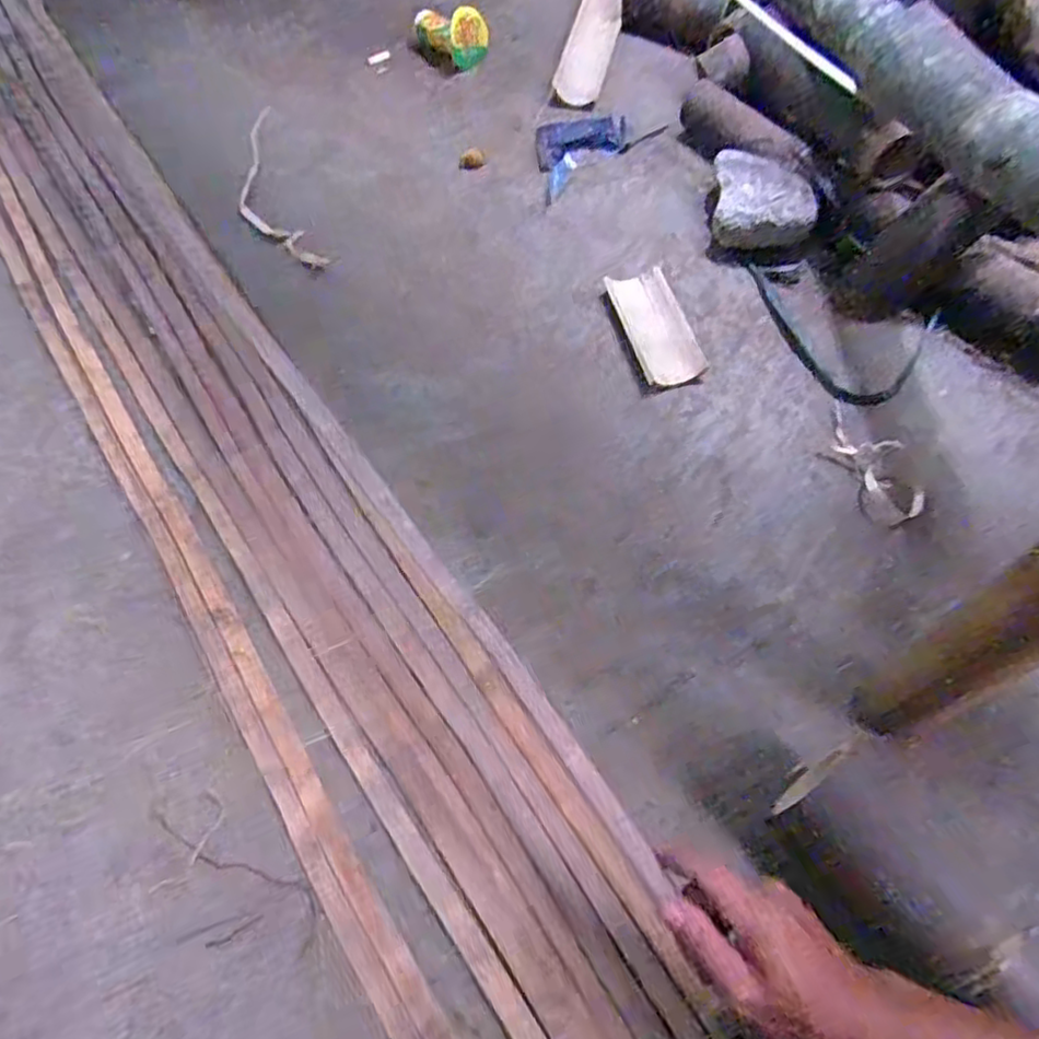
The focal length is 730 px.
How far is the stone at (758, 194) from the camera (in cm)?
84.0
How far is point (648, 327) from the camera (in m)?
0.794
